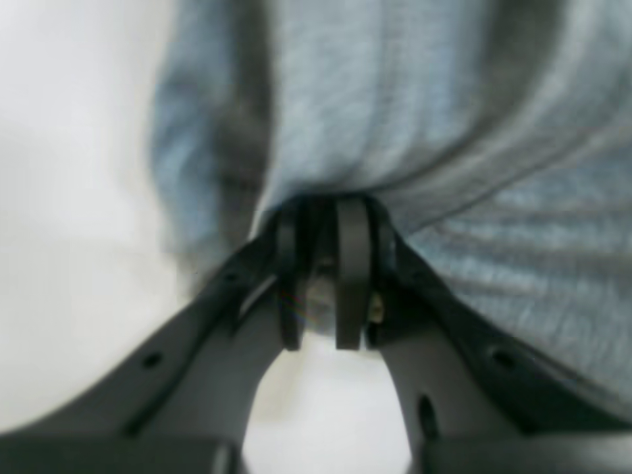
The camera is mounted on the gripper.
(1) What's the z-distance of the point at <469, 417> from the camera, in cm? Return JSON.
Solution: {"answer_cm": 5.9}
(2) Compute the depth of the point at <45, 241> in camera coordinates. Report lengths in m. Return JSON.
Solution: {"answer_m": 0.132}
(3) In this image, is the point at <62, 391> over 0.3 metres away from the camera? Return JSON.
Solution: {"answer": false}
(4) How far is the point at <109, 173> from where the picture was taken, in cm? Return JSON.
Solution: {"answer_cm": 12.6}
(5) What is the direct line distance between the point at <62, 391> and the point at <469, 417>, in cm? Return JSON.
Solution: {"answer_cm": 15.1}
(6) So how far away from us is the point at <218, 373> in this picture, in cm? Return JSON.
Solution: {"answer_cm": 7.1}
